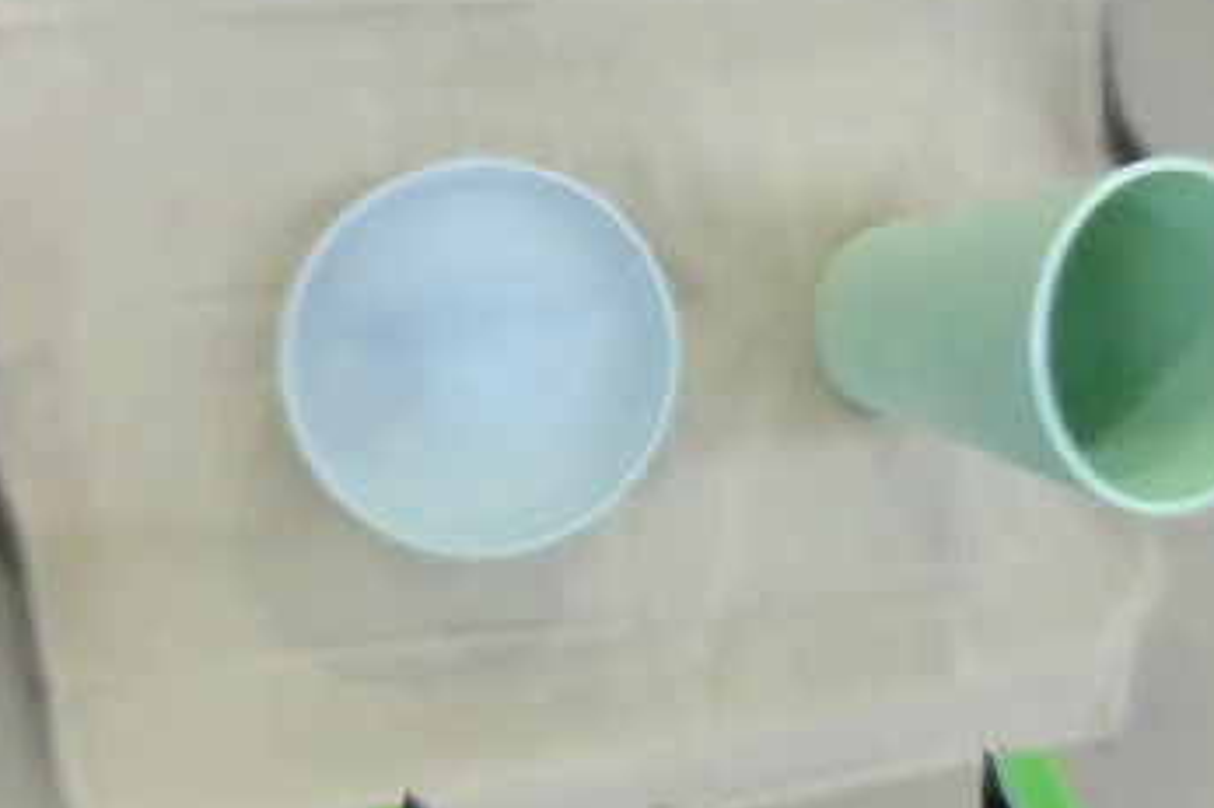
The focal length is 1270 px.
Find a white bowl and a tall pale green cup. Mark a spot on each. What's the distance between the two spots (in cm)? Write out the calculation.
White bowl: pixel (481, 323), depth ≈ 40.7 cm
Tall pale green cup: pixel (1103, 330), depth ≈ 37.2 cm
Offset across the image ≈ 19.4 cm
Depth offset = 40.7 - 37.2 = 3.5 cm
Distance = √(offset across the image² + depth offset²) = √(19.4² + 3.5²) = 19.7 cm
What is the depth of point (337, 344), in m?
0.395
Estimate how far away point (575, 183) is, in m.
0.403
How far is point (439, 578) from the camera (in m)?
0.416
